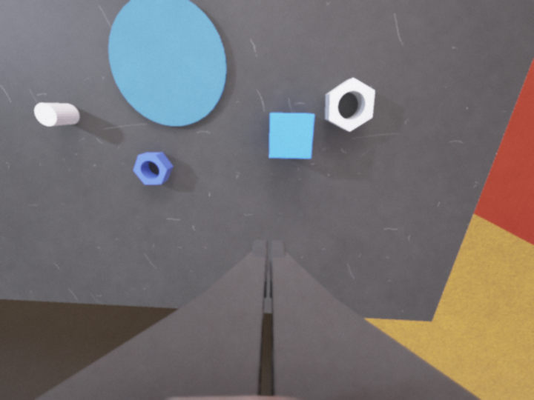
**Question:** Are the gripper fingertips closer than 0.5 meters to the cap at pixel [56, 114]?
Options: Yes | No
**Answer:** Yes

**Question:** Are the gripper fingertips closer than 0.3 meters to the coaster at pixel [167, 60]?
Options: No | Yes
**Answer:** Yes

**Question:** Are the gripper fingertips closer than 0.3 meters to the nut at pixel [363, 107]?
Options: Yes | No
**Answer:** Yes

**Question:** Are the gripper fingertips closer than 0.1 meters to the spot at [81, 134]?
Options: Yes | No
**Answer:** No

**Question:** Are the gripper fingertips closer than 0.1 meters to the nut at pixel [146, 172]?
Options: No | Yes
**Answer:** No

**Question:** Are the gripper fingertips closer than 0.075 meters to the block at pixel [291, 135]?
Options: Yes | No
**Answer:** No

